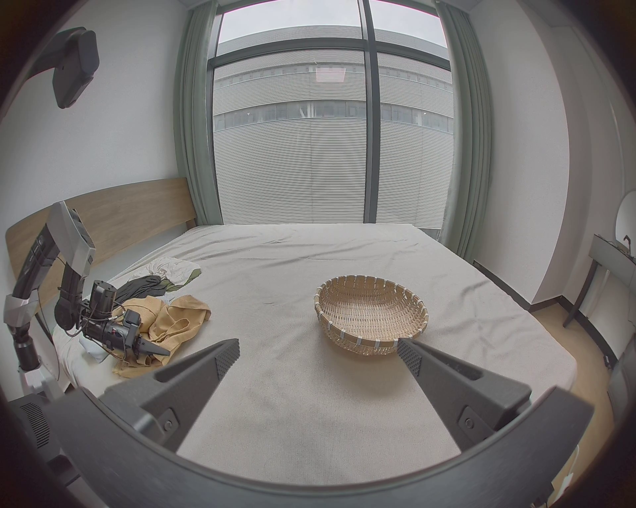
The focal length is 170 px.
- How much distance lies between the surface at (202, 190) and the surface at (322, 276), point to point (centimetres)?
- Somewhere around 137.0 centimetres.
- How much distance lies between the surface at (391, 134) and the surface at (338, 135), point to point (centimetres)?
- Somewhere around 42.8 centimetres.
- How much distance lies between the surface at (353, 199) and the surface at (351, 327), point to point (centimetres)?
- Somewhere around 124.7 centimetres.
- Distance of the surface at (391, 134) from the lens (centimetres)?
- The depth is 112.5 centimetres.
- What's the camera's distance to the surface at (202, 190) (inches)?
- The camera is 50.3 inches from the surface at (202, 190).
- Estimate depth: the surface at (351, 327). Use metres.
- 0.419 metres, roughly.
